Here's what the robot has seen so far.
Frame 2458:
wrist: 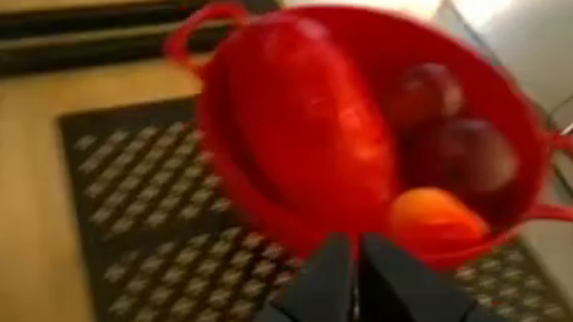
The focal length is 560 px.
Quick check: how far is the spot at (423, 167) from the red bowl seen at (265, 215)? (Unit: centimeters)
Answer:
7.2 cm
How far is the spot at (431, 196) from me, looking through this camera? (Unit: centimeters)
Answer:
21.7 cm
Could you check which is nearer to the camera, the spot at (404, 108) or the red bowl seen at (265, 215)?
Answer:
the red bowl seen at (265, 215)
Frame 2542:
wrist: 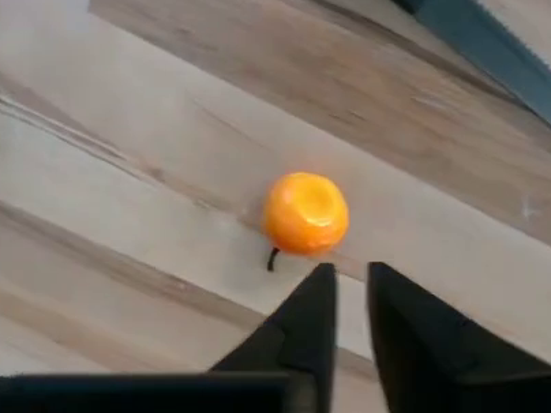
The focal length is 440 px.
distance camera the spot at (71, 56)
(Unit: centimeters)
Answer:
17.2 cm
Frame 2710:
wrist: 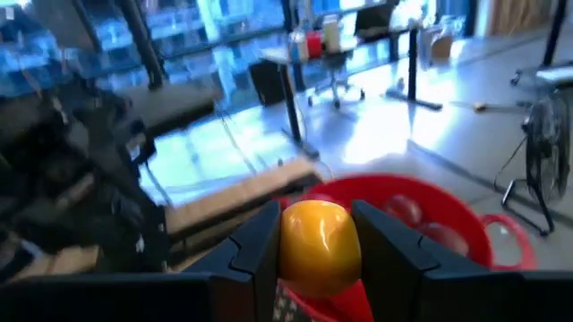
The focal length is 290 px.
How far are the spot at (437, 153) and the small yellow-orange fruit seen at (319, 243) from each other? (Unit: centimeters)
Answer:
229.2 cm
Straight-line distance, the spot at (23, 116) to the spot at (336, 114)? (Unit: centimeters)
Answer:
299.1 cm
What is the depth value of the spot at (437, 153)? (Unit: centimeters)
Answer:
212.0 cm
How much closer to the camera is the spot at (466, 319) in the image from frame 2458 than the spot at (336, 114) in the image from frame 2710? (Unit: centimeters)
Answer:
303.6 cm
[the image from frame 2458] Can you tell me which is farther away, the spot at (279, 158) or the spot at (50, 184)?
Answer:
the spot at (50, 184)
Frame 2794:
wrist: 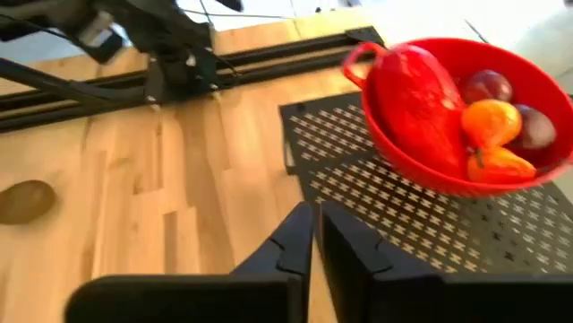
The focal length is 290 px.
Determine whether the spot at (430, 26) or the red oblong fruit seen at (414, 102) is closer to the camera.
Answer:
the red oblong fruit seen at (414, 102)
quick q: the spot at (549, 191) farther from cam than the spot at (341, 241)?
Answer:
yes
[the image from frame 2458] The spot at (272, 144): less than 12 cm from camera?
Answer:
no
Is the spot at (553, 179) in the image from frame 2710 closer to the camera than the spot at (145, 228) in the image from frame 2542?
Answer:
no
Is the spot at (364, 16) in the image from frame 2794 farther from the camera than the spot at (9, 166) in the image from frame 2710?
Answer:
yes
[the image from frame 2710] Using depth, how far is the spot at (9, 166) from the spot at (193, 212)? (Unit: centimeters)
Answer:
39.0 cm
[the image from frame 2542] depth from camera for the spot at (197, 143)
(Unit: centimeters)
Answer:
17.9 cm
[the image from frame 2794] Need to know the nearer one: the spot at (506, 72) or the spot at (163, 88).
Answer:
the spot at (506, 72)
